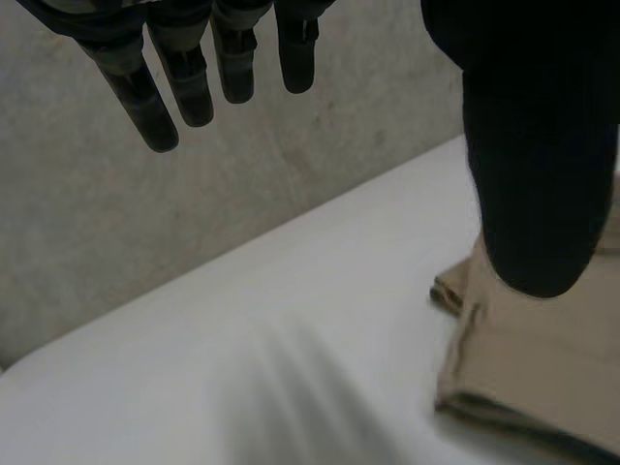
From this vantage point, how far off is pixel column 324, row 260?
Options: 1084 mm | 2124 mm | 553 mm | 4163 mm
553 mm
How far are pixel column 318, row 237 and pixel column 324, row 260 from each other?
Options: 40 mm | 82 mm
82 mm
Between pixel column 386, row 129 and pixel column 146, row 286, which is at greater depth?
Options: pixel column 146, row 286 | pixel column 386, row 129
pixel column 386, row 129
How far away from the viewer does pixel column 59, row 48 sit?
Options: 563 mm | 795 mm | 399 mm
563 mm
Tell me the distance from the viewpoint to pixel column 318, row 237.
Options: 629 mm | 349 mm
629 mm
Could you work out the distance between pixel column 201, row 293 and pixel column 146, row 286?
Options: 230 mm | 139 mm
139 mm
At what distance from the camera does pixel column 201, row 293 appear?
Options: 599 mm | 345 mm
599 mm
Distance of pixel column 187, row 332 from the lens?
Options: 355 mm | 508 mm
508 mm
